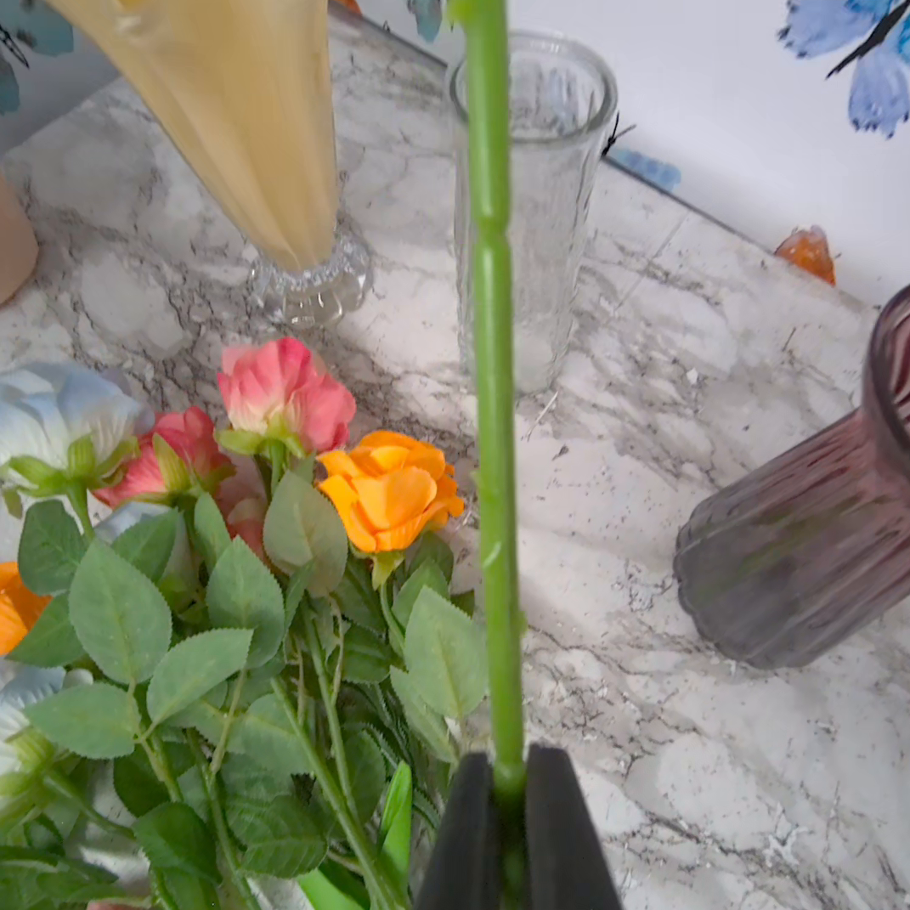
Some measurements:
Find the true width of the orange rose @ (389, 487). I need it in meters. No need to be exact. 0.06 m.
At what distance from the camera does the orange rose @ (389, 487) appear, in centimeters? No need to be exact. 28 cm.
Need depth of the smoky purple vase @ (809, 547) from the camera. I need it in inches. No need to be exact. 10 in.
